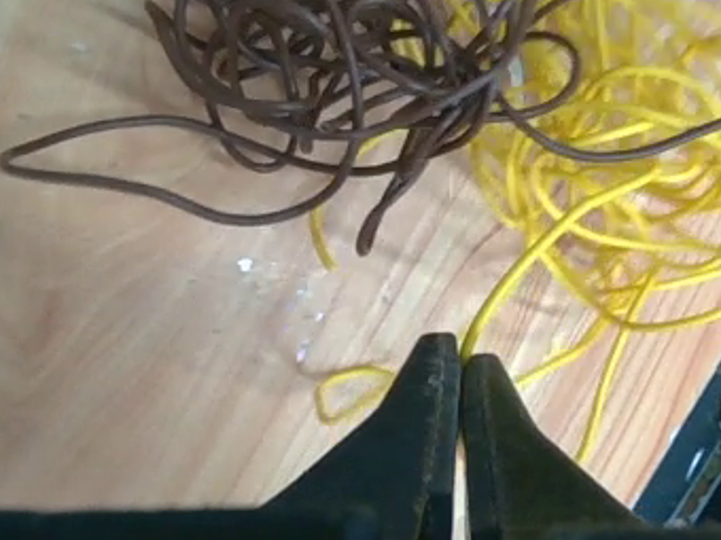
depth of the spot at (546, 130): 0.21 meters.
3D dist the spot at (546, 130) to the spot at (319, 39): 0.06 meters.
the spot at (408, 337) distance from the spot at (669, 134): 0.08 meters.
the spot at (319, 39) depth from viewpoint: 0.18 meters.
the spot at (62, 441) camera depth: 0.20 meters.
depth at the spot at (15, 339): 0.19 meters.
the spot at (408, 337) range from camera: 0.22 meters.
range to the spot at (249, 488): 0.22 meters.
